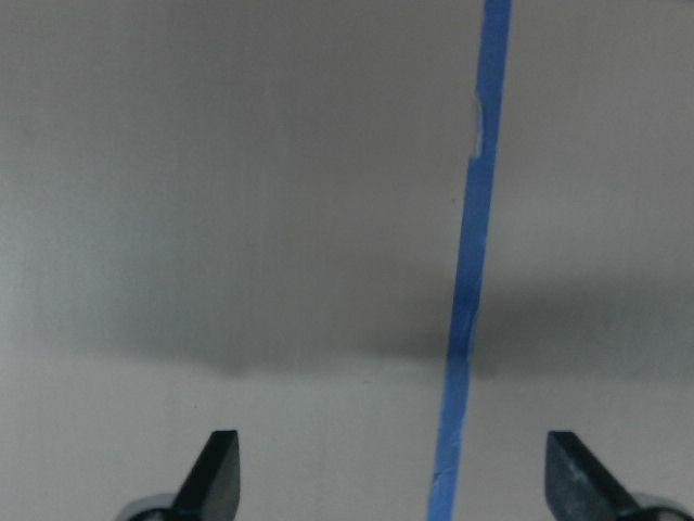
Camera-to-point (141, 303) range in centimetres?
The camera is 19.5 centimeters from point (141, 303).
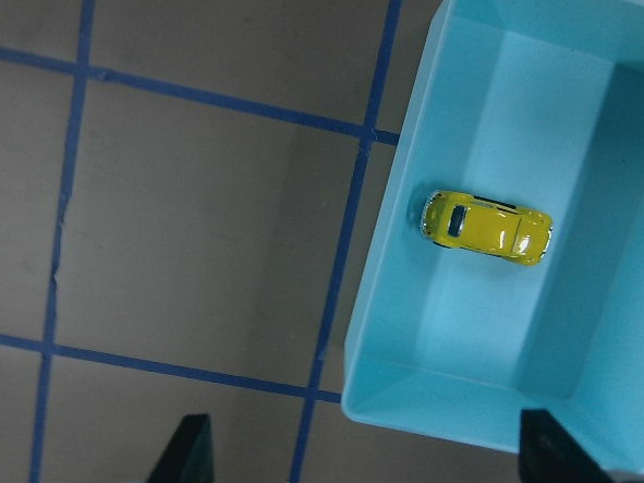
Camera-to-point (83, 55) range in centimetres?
The camera is 42.5 centimeters from point (83, 55).
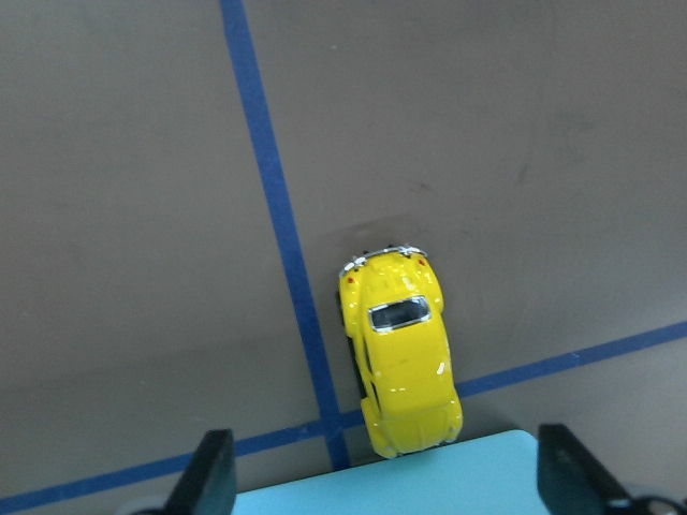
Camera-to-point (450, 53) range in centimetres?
The camera is 21.6 centimeters from point (450, 53).
